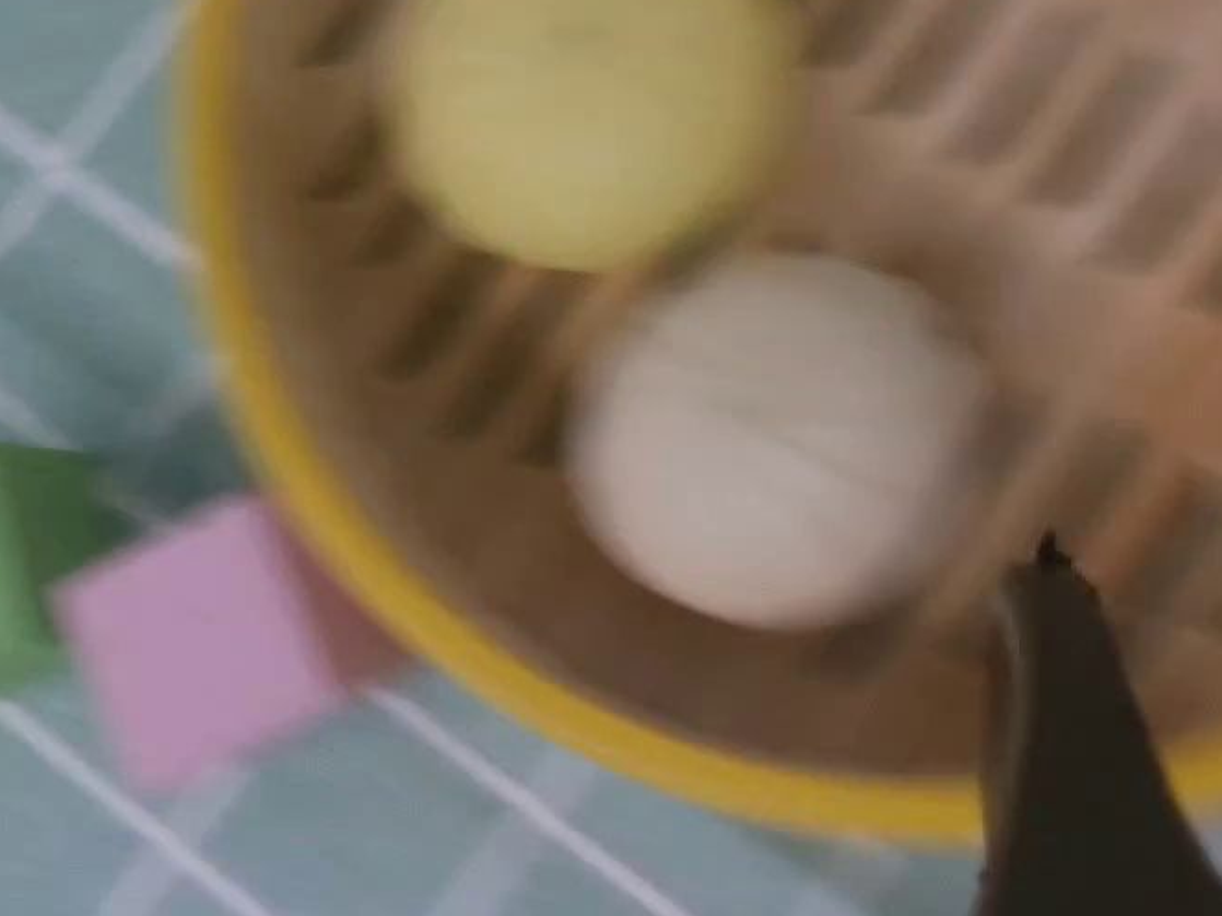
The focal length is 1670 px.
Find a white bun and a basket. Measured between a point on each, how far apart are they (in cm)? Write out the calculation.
White bun: pixel (775, 441), depth ≈ 21.3 cm
Basket: pixel (299, 480), depth ≈ 22.7 cm
Offset in the image plane ≈ 6.4 cm
Depth offset = 22.7 − 21.3 = 1.4 cm
Distance = √(offset in the image plane² + depth offset²) = √(6.4² + 1.4²) = 6.6 cm
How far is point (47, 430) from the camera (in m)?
0.33
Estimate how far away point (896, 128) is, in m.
0.26
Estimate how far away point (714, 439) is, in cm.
21.3
